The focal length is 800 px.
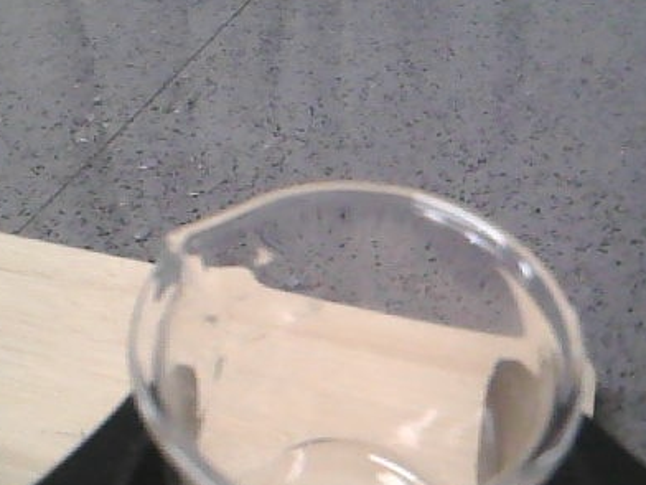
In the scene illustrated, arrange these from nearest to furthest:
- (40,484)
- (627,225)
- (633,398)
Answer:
(40,484) < (633,398) < (627,225)

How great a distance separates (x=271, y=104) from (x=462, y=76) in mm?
97

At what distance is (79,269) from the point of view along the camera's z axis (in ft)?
0.89

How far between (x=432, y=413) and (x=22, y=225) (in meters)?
0.24

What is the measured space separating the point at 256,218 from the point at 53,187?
0.26 m

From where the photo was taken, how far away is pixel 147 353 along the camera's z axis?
0.09 metres

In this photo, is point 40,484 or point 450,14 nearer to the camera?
point 40,484

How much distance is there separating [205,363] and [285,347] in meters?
0.01

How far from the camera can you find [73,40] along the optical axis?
445 mm

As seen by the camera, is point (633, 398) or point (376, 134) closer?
point (633, 398)

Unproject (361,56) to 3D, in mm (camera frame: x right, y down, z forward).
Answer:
(20, -97, 418)

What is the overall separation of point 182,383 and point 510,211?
22.5 cm

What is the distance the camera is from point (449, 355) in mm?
110

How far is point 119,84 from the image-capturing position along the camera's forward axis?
40.3 centimetres

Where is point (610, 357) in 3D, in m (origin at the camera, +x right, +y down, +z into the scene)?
(0.090, 0.036, 0.252)

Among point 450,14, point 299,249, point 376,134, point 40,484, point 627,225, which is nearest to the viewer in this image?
point 40,484

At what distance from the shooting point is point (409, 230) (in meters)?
0.10

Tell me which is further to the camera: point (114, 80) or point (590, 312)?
point (114, 80)

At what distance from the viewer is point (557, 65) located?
0.40 meters

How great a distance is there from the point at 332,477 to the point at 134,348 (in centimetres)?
5.2

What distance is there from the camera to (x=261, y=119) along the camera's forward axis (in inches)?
14.69

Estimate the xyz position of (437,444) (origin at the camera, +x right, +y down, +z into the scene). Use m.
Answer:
(0.018, 0.032, 0.131)

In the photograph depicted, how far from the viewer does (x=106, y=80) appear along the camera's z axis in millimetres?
408
